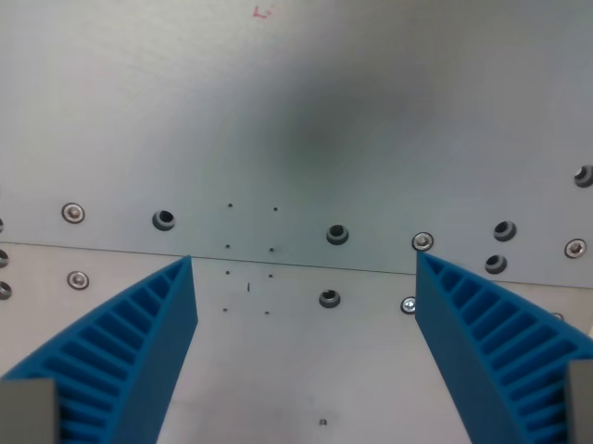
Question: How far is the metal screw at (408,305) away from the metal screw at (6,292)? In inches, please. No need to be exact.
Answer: Roughly 13 in.

